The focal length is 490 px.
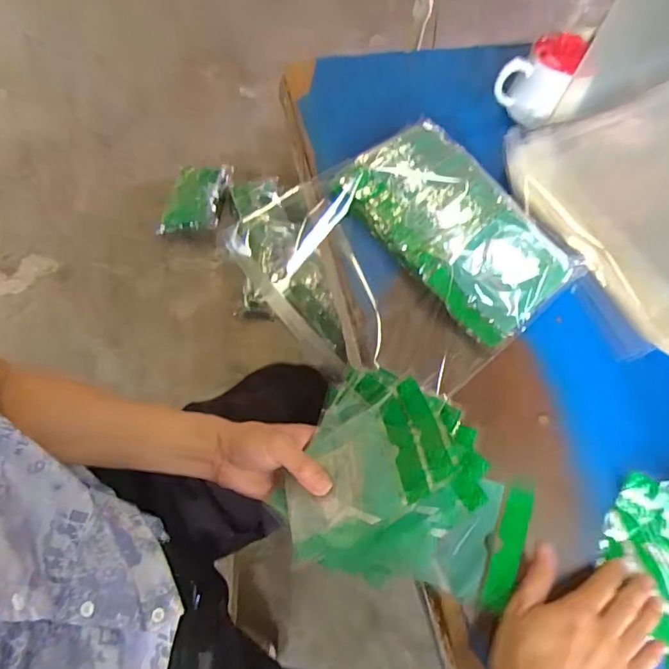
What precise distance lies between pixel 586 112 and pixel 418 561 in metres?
0.602

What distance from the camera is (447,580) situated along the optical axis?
1.357 ft

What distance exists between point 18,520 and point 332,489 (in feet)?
0.770

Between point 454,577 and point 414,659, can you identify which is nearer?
point 454,577

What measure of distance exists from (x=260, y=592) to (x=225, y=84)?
1.628 meters

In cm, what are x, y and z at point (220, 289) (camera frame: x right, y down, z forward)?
(-32.1, -12.6, 138.0)

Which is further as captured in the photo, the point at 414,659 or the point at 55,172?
the point at 55,172

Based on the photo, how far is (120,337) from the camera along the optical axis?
4.226ft

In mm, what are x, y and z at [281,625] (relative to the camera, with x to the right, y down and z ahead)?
(-114, 627, 1051)

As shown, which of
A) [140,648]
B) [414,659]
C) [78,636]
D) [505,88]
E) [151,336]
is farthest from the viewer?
[151,336]

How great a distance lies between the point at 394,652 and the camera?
1.044 m

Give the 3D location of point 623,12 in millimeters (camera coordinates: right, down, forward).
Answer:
(317, -353, 535)

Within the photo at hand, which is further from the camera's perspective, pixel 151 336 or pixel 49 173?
pixel 49 173

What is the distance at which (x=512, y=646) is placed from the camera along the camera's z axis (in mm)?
370

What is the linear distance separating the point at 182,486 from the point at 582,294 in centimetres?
49.9

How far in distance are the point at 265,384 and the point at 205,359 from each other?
721 millimetres

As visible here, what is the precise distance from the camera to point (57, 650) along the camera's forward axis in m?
0.365

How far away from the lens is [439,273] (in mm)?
530

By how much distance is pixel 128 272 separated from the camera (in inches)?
54.60

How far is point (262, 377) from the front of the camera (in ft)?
1.989

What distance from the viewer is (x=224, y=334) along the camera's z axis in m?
1.317

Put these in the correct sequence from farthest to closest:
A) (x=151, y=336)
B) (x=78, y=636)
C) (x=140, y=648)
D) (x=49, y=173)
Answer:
(x=49, y=173)
(x=151, y=336)
(x=140, y=648)
(x=78, y=636)

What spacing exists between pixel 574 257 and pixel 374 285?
0.233 m
